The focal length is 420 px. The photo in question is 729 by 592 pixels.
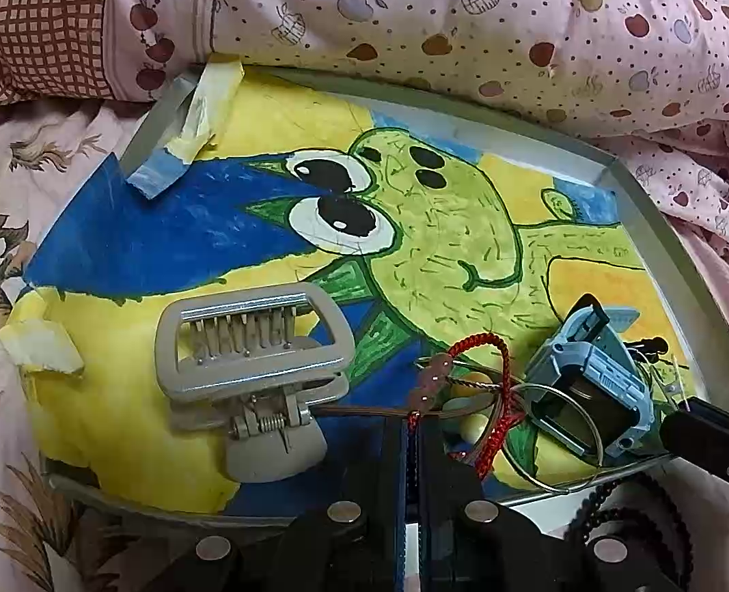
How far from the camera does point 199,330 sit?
0.411 ft

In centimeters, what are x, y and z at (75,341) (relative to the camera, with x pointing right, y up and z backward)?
(-9.1, -1.3, -10.8)

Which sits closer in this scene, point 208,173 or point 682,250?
point 208,173

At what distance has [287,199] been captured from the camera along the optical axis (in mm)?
212

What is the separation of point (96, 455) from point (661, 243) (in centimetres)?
35.9

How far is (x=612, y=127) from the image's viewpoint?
280 mm

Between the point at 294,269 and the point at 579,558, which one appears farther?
the point at 294,269

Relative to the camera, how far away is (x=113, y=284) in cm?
14.1

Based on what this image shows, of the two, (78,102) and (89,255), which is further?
(78,102)

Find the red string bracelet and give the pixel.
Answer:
(488,399)

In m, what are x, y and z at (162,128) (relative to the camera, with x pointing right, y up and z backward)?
(-0.109, 0.090, -0.194)

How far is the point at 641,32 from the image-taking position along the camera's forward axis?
187 mm

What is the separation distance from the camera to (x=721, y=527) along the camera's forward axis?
14.1 cm

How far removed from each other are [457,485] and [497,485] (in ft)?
0.23

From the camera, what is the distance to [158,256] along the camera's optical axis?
16.5cm

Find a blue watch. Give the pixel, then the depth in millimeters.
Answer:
(592,386), 137 millimeters

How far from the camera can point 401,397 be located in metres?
0.16

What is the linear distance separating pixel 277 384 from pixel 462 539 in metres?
0.07

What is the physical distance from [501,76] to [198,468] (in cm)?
26.7
